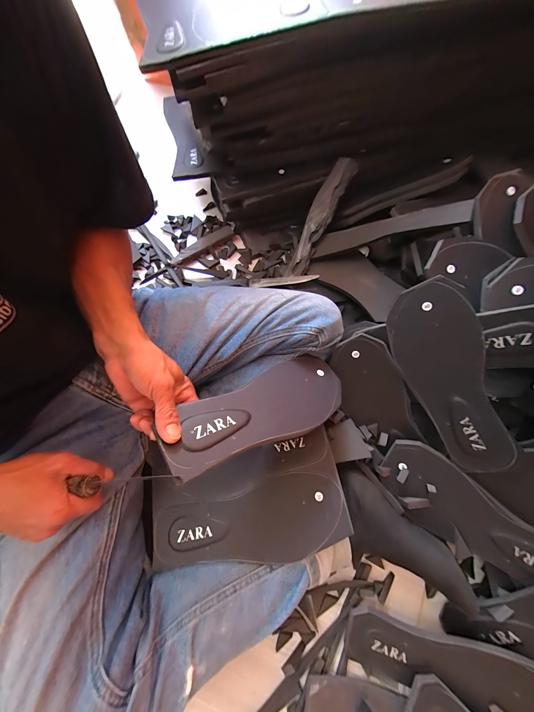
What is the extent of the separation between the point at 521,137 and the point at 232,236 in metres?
0.661

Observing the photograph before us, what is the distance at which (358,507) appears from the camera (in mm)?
366

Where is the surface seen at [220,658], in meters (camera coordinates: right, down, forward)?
(-0.053, 0.340, 0.284)

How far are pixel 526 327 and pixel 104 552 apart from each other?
21.49 inches

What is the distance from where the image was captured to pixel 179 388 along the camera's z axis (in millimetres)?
288

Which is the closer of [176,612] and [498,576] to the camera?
[176,612]

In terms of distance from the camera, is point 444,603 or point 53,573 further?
point 444,603

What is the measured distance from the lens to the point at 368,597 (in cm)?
37.0

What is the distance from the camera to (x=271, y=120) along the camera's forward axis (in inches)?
16.57

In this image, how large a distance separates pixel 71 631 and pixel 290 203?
2.350ft

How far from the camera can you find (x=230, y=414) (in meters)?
0.291

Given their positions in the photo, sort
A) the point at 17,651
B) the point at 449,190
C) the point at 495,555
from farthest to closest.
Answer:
the point at 449,190 > the point at 495,555 > the point at 17,651

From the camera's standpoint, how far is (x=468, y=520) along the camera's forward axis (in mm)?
343

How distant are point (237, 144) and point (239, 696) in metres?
0.859

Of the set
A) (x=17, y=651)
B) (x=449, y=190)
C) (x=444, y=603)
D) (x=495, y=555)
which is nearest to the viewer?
(x=17, y=651)

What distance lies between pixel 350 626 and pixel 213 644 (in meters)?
0.195

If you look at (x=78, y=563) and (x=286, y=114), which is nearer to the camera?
(x=78, y=563)

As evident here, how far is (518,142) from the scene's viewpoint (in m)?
0.548

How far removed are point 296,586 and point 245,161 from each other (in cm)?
68.5

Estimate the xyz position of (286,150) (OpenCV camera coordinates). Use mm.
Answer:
(35, -381, 467)

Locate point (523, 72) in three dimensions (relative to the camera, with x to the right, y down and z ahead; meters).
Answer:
(0.444, -0.492, 0.437)

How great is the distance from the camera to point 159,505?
35.0cm

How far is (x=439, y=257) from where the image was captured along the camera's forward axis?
1.143 ft
